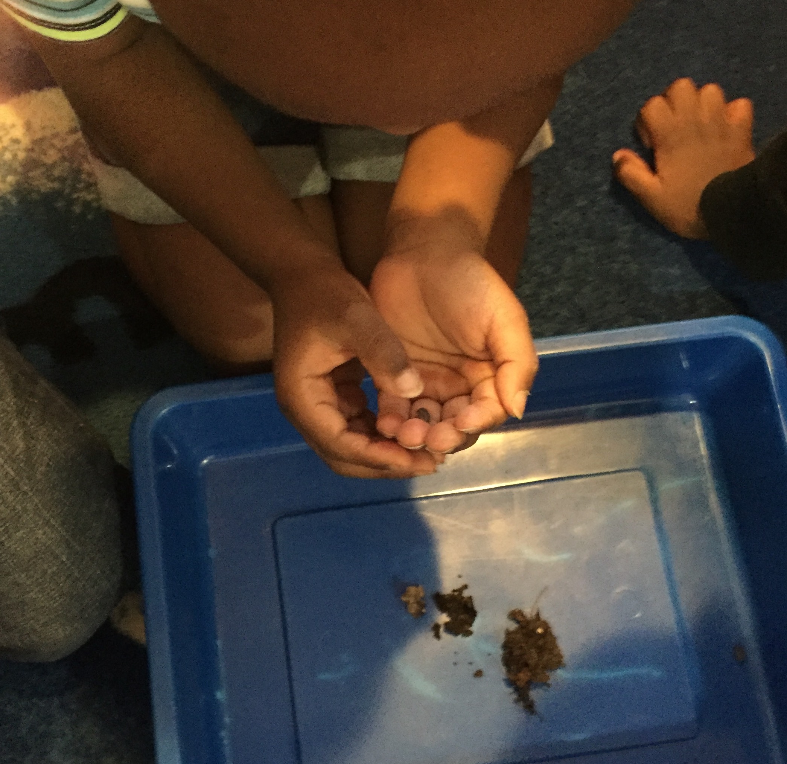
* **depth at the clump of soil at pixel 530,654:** 63.4 centimeters.
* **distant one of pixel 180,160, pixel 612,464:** Pixel 612,464.
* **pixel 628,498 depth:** 67.2 centimeters.
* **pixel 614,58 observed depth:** 76.1 centimeters.
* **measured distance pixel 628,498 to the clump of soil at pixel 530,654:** 11.1 centimeters.
